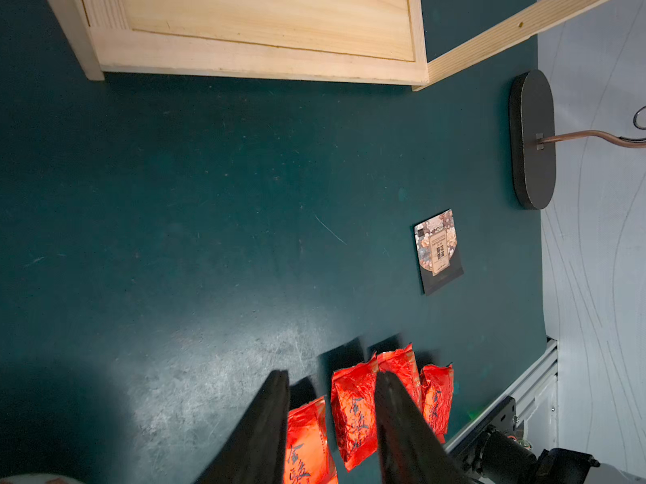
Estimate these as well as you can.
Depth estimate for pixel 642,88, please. approximately 39.6cm
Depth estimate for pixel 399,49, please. approximately 26.4cm
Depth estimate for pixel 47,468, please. approximately 17.3cm
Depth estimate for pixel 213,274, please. approximately 21.3cm
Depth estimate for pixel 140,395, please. approximately 19.4cm
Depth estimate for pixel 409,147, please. approximately 31.1cm
